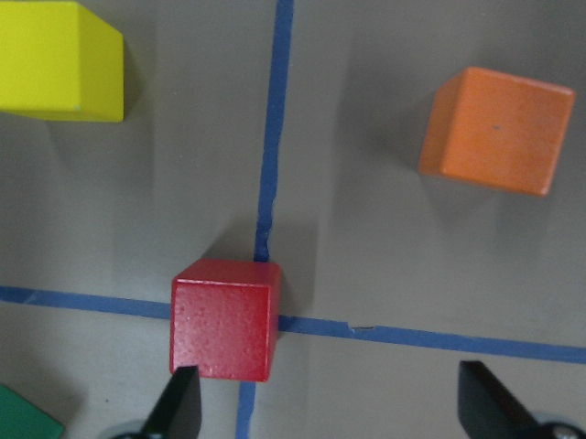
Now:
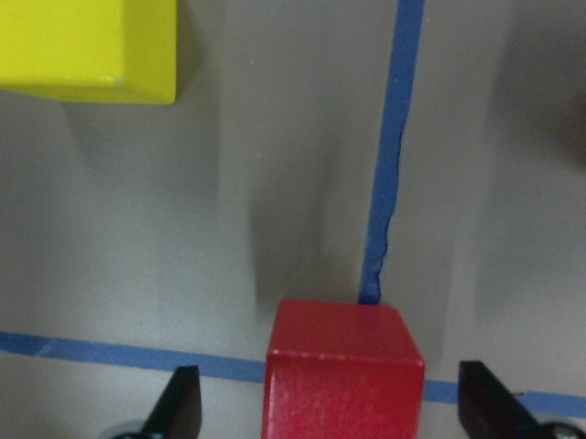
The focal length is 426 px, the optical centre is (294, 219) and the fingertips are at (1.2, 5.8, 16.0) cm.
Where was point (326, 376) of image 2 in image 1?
[210, 295]
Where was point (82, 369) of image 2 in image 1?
[58, 312]
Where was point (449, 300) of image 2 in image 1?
[316, 259]
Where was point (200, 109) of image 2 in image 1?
[140, 126]
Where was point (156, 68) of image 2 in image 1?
[106, 98]
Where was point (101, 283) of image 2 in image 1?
[72, 250]
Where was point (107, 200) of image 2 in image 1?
[77, 190]
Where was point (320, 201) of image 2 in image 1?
[224, 190]
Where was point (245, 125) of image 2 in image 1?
[171, 137]
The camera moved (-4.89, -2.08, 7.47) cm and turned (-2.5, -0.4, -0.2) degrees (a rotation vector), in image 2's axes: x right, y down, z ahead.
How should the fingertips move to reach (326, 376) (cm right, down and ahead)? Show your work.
Match in image 1: (210, 295)
Lens distortion: small
Without the rotation = (210, 295) rotated by (2.5, 0.4, 0.2) degrees = (213, 276)
Parallax in x = 213 - 326 = -113 px
Pixels from centre = 213 - 294 = -81 px
Depth = (focal length * move right - pixels from centre * move ahead) / parallax = (426 * (-4.89) - (-81) * 7.47) / (-113) = (-2083.14 - (-605.07)) / (-113) = -1478.07 / (-113) = 13.1 cm
Right of the camera = (x - centre x) * depth / focal length = (326 - 294) * 13.1 / 426 = 1.0 cm
Down from the camera = (y - centre y) * depth / focal length = (376 - 219) * 13.1 / 426 = 4.8 cm
Offset = (right, down, depth) - fingertips = (1.0, 4.8, 13.1) - (1.2, 5.8, 16.0) = (-0.2, -1.0, -2.9) cm
If I closed now, would that point be between the fingertips? maybe
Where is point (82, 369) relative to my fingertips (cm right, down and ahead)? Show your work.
Match in image 1: (58, 312)
Lens distortion: small
Without the rotation = (58, 312) rotated by (2.5, 0.4, 0.2) degrees = (64, 292)
Parallax in y = 292 - 369 = -77 px
Pixels from centre = 292 - 219 = 73 px
Depth = (focal length * move down - pixels from centre * move ahead) / parallax = (426 * (-2.08) - 73 * 7.47) / (-77) = (-886.08 - 545.31) / (-77) = -1431.39 / (-77) = 18.6 cm
Right of the camera = (x - centre x) * depth / focal length = (82 - 294) * 18.6 / 426 = -9.3 cm
Down from the camera = (y - centre y) * depth / focal length = (369 - 219) * 18.6 / 426 = 6.5 cm
Offset = (right, down, depth) - fingertips = (-9.3, 6.5, 18.6) - (1.2, 5.8, 16.0) = (-10.5, 0.7, 2.6) cm
If I closed now, would that point be between the fingertips? no
